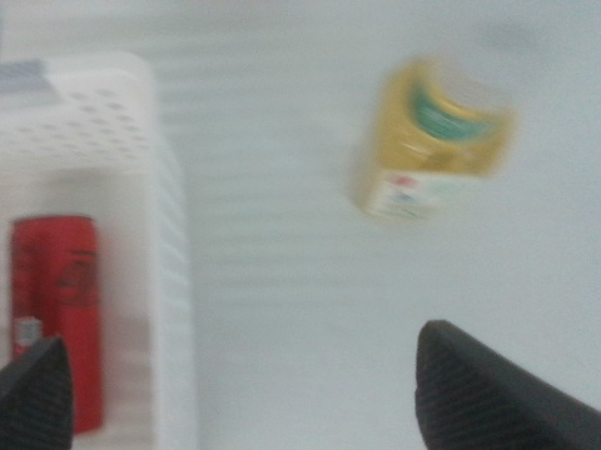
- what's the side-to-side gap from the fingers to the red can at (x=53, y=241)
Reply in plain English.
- Measured left/right from the fingertips, the red can at (x=53, y=241) sits 115 mm left.
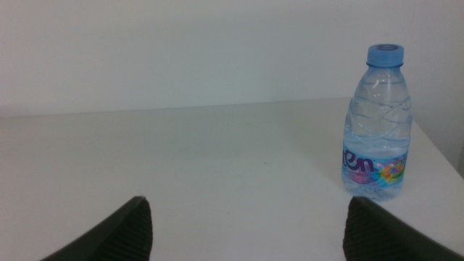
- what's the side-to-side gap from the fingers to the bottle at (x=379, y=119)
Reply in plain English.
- Measured left/right from the fingertips, the bottle at (x=379, y=119) sits 135 mm right.
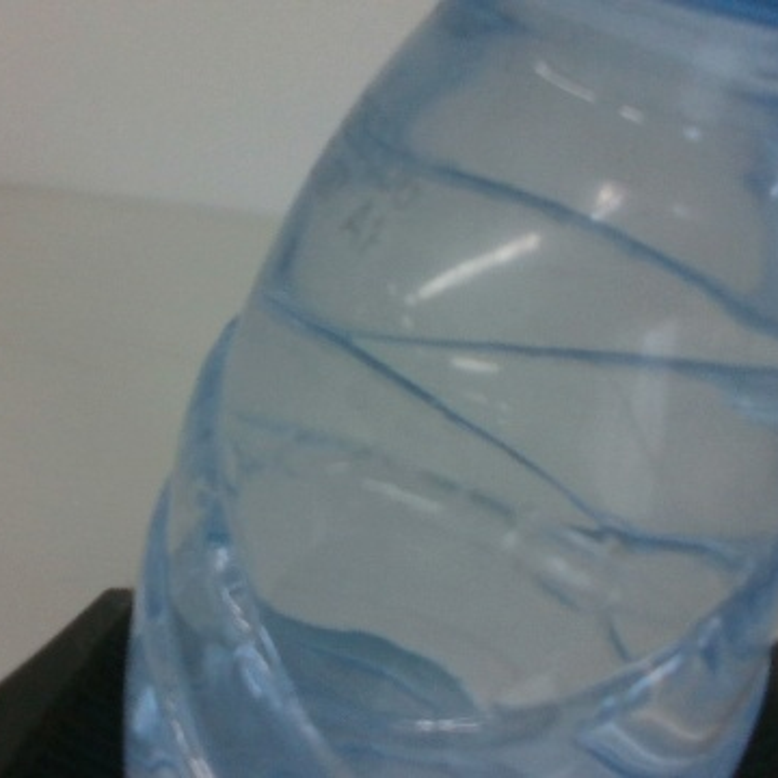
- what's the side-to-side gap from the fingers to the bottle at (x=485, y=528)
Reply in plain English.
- Measured left/right from the fingertips, the bottle at (x=485, y=528) sits 29 mm right.
